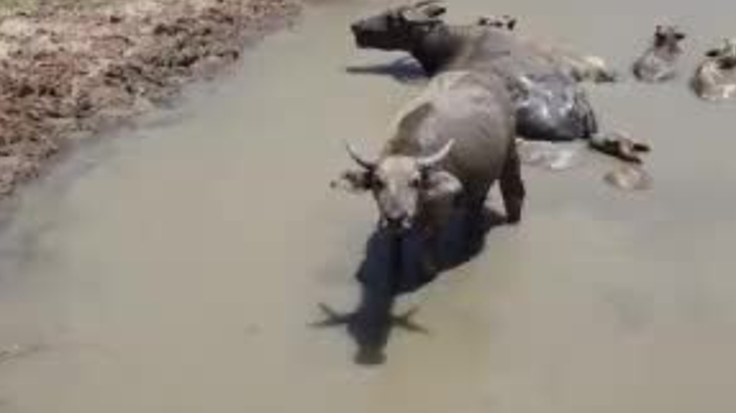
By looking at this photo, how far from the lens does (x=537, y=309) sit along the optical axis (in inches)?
248

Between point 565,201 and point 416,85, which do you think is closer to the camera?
point 565,201

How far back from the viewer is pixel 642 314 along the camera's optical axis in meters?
6.26

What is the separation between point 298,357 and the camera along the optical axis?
19.5 feet

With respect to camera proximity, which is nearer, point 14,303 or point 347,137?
point 14,303

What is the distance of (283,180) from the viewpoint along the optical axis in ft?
24.1

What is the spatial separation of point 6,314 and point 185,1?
3.72m

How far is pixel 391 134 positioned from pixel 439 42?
2.03 meters

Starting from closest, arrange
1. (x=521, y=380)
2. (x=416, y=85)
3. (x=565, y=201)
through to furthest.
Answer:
(x=521, y=380) < (x=565, y=201) < (x=416, y=85)

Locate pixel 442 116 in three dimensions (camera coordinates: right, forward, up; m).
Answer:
(0.34, 6.53, 0.41)

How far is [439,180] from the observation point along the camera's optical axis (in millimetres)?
6090

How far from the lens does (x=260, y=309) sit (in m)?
6.27

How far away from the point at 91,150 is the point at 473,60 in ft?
7.29

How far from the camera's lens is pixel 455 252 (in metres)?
6.77

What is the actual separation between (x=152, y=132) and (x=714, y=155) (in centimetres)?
307

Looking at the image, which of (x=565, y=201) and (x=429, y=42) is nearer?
(x=565, y=201)

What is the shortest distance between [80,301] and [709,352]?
8.92 ft

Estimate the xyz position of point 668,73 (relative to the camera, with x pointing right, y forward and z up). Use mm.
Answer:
(1824, 8618, 811)

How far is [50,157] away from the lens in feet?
24.6

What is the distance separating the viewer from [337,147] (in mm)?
7717

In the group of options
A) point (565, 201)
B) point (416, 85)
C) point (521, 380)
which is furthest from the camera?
point (416, 85)

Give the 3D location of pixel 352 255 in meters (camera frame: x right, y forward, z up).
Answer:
(-0.07, 6.68, -0.23)

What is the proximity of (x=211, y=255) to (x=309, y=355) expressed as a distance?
941 millimetres
